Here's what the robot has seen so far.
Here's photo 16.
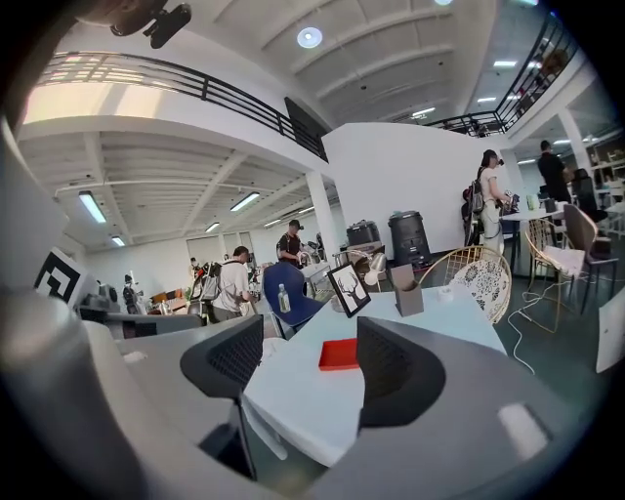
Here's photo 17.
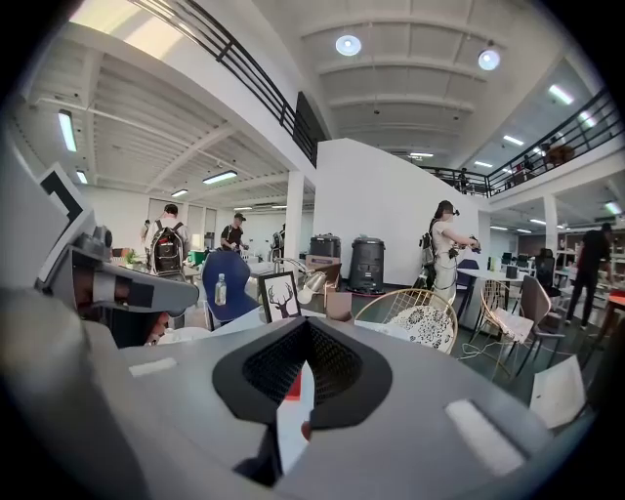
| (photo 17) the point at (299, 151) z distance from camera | 2.62 metres |
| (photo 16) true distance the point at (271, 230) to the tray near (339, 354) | 5.22 metres |
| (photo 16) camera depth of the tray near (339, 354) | 0.35 metres |
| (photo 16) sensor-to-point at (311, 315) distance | 1.04 metres |
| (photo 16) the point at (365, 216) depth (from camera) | 3.07 metres |
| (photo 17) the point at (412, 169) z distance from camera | 2.60 metres |
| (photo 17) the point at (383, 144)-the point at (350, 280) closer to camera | the point at (350, 280) |
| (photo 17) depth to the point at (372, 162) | 2.89 metres |
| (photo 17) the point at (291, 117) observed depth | 2.49 metres |
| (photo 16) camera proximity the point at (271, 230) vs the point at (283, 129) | the point at (283, 129) |
